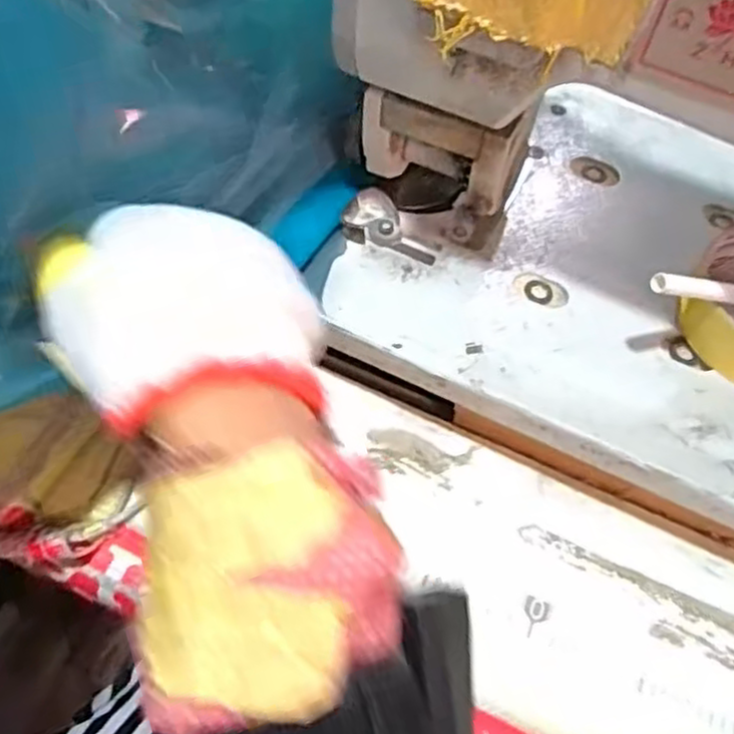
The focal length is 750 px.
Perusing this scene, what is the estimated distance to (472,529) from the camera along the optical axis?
360 millimetres

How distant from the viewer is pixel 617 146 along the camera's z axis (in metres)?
0.435

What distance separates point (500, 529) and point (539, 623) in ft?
0.145

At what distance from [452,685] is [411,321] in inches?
6.26

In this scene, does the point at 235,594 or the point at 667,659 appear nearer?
the point at 235,594

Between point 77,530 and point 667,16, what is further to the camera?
point 77,530

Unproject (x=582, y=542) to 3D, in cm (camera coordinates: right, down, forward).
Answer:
(10.3, 8.3, 36.1)

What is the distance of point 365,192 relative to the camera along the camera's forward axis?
1.282ft

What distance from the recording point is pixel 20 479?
338 millimetres

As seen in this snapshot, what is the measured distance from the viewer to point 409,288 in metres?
0.368

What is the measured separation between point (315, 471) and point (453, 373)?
0.512ft

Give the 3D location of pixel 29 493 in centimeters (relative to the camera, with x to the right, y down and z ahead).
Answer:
(-15.1, 5.6, 33.9)

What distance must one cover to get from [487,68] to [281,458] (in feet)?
0.581

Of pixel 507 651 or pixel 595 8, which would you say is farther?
pixel 507 651

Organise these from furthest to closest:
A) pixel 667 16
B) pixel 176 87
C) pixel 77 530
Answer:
pixel 176 87
pixel 77 530
pixel 667 16

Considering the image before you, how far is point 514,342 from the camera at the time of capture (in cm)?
35.4

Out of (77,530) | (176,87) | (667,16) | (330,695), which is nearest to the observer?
(330,695)

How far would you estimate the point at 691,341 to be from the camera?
0.360 meters

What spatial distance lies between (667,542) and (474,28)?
254mm

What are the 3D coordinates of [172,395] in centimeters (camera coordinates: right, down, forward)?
(-5.7, 0.8, 22.2)

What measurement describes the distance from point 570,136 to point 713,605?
0.265m

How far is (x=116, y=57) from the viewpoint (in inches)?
13.08

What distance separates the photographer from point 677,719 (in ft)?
1.056
